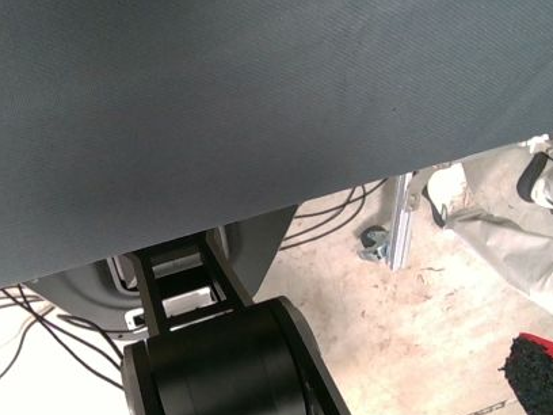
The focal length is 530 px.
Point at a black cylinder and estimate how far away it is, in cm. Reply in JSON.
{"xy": [225, 376], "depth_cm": 45.1}
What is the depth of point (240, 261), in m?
0.964
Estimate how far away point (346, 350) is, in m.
1.646
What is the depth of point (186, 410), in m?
0.444
